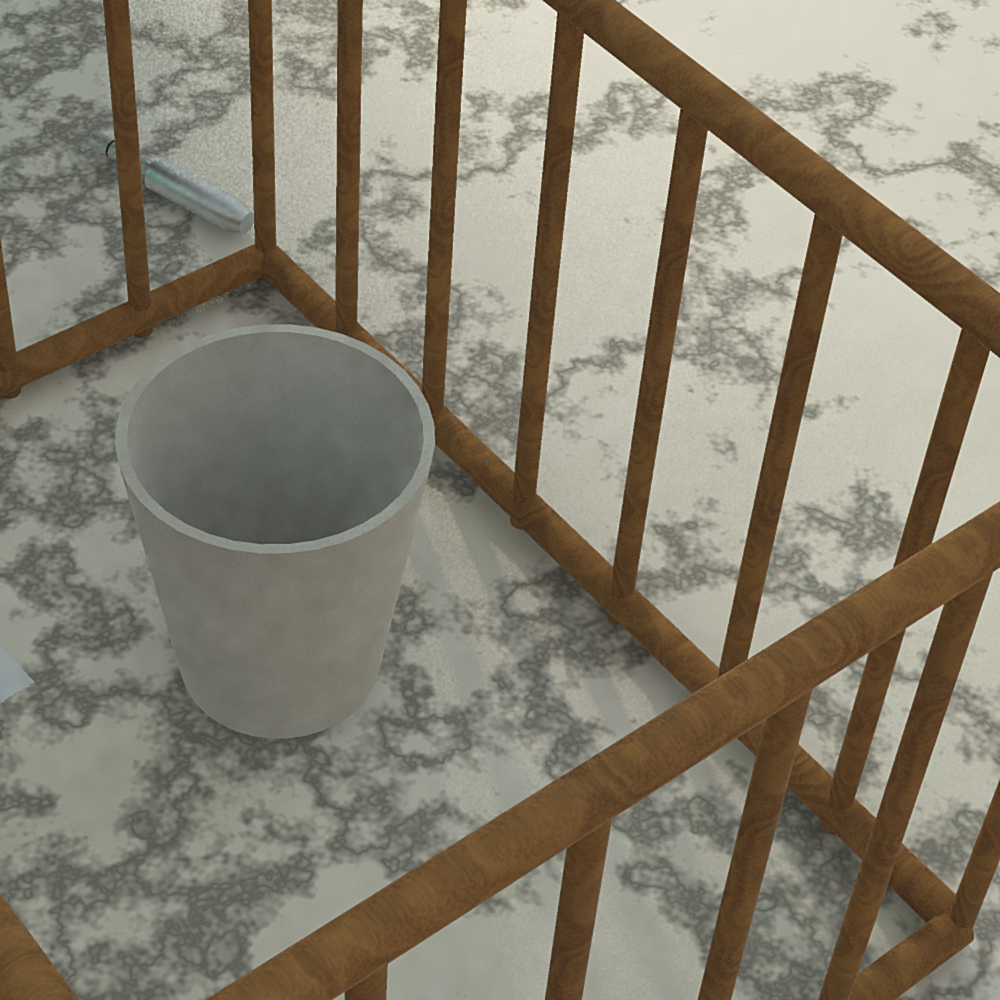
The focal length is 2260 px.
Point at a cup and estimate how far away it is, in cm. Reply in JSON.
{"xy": [276, 477], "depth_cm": 64.7}
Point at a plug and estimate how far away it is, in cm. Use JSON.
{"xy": [186, 189], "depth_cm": 78.1}
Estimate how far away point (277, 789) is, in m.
0.63
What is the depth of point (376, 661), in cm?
63.7
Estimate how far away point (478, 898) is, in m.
0.38
